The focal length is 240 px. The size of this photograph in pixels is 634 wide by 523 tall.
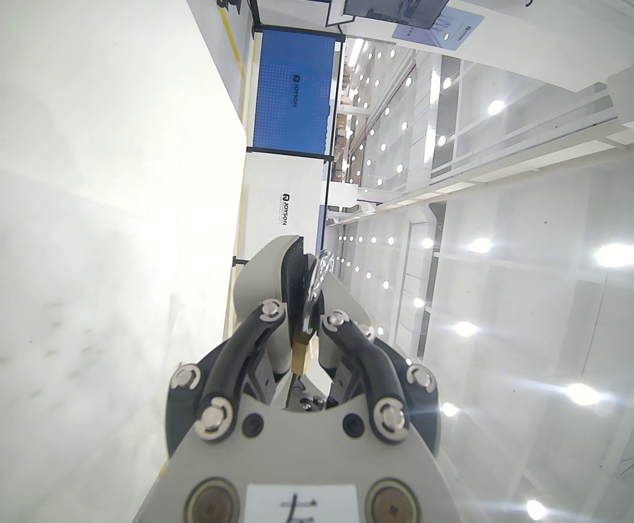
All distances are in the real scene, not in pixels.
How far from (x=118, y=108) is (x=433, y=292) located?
411.91 inches

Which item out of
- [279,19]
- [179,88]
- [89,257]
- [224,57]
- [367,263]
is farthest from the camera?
[367,263]

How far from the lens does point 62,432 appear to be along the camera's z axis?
0.150m

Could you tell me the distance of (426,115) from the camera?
8557 mm

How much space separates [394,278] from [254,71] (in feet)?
33.000

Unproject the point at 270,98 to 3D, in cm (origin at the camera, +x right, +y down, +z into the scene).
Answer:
(-44.0, -193.0, 273.9)

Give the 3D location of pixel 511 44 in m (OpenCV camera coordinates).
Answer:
(2.265, -2.415, 2.323)

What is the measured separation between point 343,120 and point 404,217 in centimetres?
542.4

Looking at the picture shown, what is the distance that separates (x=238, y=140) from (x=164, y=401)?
0.480 metres

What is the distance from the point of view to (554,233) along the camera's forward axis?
16.465ft

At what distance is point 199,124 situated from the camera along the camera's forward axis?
30.6 cm

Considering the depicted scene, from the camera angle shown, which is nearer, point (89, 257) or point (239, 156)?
point (89, 257)

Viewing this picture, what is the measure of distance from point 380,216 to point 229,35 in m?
10.887

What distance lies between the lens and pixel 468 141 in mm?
7019

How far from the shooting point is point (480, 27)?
2.222 metres

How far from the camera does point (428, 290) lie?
9466 mm

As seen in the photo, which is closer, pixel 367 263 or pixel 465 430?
pixel 465 430

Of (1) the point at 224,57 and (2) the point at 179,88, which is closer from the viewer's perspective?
(2) the point at 179,88

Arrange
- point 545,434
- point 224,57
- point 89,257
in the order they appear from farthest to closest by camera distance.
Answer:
point 545,434 > point 224,57 > point 89,257

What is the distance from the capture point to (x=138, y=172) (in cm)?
20.3

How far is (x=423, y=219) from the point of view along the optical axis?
957.2 centimetres

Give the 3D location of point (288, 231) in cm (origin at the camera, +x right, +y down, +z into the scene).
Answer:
(-24.7, -38.7, 303.8)

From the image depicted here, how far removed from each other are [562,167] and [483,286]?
11.913 ft
